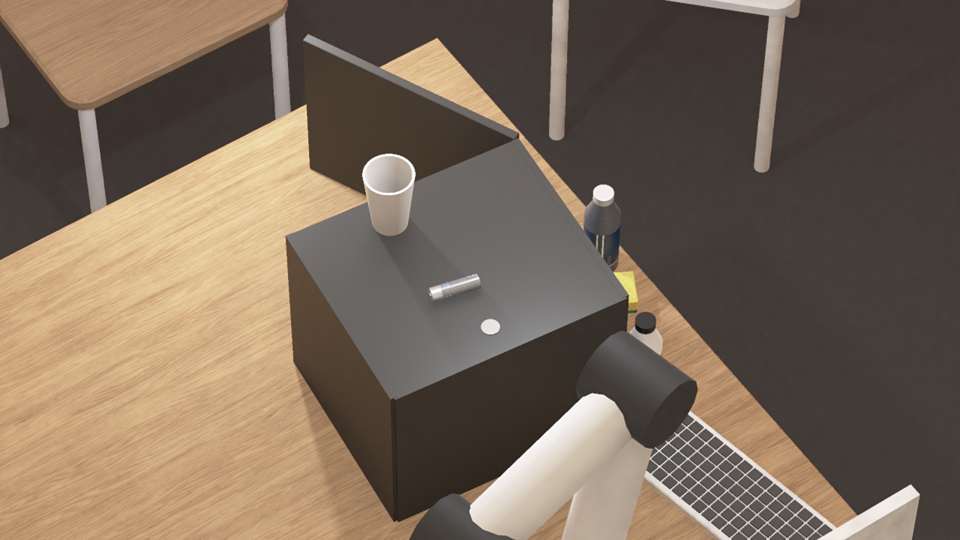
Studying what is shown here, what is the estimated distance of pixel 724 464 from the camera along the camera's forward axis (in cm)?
512.6

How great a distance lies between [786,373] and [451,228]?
1.445m

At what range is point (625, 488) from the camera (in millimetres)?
4648

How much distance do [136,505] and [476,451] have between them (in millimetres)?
489

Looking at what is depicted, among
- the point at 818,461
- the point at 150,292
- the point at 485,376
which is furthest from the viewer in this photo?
the point at 818,461

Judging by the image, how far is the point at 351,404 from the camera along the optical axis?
5045mm

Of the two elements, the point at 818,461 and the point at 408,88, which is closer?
the point at 408,88

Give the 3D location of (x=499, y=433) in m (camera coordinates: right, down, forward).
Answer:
(0.027, 0.227, 5.043)

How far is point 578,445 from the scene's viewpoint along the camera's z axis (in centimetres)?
453.8

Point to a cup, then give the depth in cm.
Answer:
[389,192], 501.7 cm

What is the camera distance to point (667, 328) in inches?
208.31

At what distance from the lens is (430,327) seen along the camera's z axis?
4919mm

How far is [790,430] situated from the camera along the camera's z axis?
6.253 meters

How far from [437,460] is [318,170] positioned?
63.2 cm

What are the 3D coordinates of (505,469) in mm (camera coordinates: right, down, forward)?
(37, 282, 5125)

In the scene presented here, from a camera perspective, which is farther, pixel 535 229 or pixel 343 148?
pixel 343 148

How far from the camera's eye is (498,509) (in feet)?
14.872

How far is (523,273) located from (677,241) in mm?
1554

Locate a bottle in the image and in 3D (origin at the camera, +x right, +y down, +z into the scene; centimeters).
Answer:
(604, 224), at (18.0, -6.6, 525.4)
